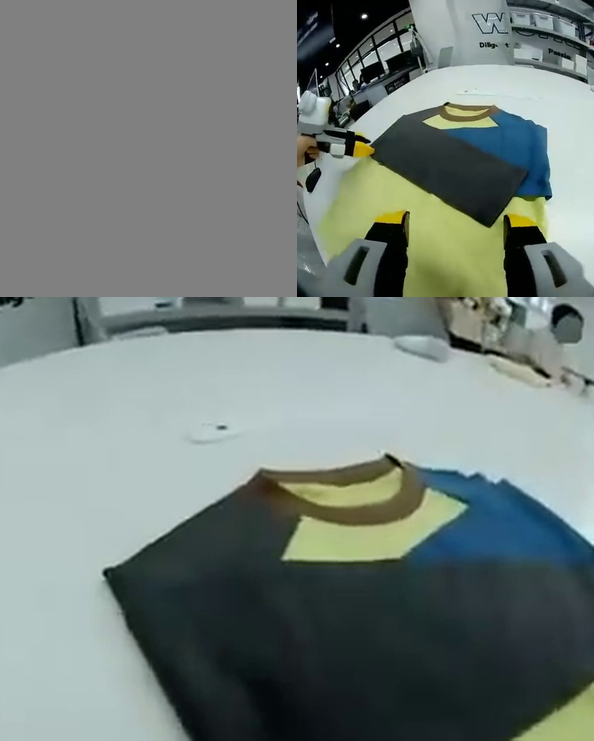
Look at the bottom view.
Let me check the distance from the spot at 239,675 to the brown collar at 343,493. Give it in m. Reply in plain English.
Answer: ~0.16 m
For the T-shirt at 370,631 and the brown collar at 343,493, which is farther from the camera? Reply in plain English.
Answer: The brown collar is the farther one.
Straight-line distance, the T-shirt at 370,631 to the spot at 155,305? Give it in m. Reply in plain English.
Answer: Roughly 2.14 m.
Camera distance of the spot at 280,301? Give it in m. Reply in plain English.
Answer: 2.16 m or so.
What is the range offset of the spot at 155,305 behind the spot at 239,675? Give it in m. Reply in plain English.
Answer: Looks like 1.68 m.
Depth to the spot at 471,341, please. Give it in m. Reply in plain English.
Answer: It's about 1.41 m away.
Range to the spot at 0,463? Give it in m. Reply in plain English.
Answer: The spot at 0,463 sits about 0.29 m away.
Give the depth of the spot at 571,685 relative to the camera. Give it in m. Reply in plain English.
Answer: Roughly 0.17 m.
